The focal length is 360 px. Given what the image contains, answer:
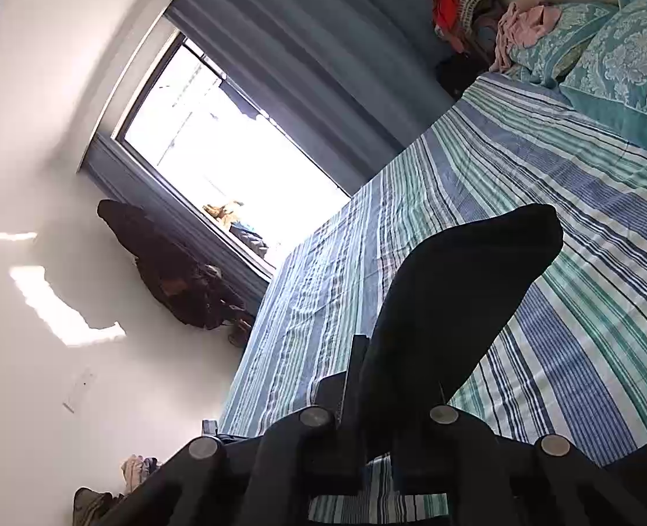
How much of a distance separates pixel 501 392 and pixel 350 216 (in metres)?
1.217

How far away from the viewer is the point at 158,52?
2.248 metres

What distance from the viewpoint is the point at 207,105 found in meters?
3.141

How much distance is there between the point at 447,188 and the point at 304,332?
0.582 m

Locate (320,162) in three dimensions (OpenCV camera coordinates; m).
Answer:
(-0.030, -0.703, 2.468)

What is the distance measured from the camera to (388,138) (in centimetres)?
232.1

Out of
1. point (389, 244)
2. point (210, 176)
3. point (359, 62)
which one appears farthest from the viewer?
point (210, 176)

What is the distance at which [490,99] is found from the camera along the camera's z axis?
3.623ft

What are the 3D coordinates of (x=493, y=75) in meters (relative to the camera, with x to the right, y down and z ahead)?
(0.681, -0.783, 1.217)

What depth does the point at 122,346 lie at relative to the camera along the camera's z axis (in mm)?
2225

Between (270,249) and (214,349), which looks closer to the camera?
(214,349)

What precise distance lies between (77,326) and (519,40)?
2885 mm

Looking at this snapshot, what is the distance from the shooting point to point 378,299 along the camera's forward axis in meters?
0.827

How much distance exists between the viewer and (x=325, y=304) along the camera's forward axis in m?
1.051

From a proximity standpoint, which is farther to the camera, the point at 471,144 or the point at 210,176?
the point at 210,176

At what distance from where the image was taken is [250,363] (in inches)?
49.41

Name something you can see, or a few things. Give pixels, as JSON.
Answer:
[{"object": "pants", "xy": [463, 289]}, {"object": "window", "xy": [219, 149]}]

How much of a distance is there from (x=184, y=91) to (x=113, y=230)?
54.98 inches
